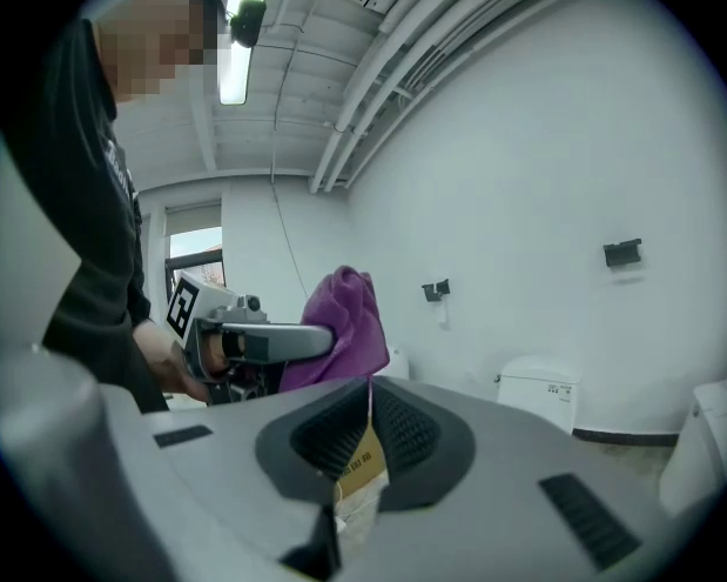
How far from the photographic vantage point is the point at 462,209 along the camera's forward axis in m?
1.00

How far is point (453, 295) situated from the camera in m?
1.19

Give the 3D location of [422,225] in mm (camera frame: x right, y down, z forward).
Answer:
(467, -525, 1315)

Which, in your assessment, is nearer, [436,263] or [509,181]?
[509,181]

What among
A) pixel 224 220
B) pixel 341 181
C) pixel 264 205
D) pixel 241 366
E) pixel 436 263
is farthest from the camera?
pixel 341 181

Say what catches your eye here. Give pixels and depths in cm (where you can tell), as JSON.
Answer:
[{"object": "small brown paper tag", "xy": [359, 465]}, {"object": "cloth", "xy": [341, 327], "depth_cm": 13.9}]

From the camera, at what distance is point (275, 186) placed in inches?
73.53

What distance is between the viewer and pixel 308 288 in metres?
1.87

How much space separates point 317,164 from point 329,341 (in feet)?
8.24

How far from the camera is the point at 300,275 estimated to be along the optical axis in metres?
1.86

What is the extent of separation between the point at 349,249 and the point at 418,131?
57.19 inches

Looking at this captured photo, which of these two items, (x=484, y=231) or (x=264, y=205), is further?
(x=264, y=205)

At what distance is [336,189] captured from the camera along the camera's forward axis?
7.256ft

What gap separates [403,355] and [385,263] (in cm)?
91.3

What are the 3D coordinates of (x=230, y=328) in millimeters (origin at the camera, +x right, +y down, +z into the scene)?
(-113, 32, 129)

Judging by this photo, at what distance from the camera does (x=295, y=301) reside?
70.73 inches

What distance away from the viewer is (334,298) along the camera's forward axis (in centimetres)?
13.9

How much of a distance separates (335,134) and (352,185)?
2.793ft
